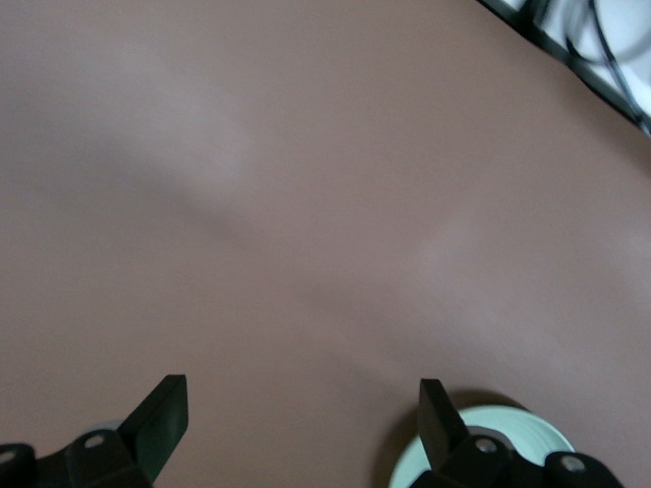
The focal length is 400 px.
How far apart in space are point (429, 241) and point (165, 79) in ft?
0.95

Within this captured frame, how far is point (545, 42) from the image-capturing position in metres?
0.35

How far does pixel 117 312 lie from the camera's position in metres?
0.38

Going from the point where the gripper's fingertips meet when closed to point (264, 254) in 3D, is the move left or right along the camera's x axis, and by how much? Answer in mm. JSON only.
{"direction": "left", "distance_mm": 50}

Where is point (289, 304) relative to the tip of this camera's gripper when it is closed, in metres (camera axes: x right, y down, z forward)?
(-0.028, -0.008, 0.217)

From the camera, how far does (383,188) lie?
37.7cm

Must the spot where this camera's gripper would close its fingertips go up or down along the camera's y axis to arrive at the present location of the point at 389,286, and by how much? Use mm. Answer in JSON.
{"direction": "up", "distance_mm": 25}

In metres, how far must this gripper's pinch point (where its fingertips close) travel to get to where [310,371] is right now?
0.23

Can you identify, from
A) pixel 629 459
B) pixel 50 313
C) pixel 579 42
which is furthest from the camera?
pixel 629 459

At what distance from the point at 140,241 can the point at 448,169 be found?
0.984 feet

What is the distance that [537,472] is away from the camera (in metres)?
0.10

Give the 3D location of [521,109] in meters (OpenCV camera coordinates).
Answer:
(0.185, -0.134, 0.376)

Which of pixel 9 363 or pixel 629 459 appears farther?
pixel 629 459

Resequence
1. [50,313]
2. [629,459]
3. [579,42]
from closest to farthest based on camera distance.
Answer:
[579,42] → [50,313] → [629,459]

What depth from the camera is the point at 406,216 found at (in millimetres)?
380

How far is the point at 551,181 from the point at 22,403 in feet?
1.83

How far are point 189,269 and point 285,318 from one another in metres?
0.10

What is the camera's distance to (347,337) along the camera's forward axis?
387 mm

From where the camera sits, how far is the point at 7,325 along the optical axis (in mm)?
372

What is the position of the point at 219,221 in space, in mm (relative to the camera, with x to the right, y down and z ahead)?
(-103, -26, 372)

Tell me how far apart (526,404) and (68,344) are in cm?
45.7

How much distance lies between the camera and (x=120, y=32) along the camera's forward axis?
355mm

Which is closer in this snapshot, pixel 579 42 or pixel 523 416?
pixel 579 42

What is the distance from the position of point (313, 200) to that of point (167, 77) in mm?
175

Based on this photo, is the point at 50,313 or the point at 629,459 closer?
the point at 50,313

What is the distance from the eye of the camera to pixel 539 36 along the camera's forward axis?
35.2 cm

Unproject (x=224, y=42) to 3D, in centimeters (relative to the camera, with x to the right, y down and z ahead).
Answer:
(-9.6, -19.0, 36.0)
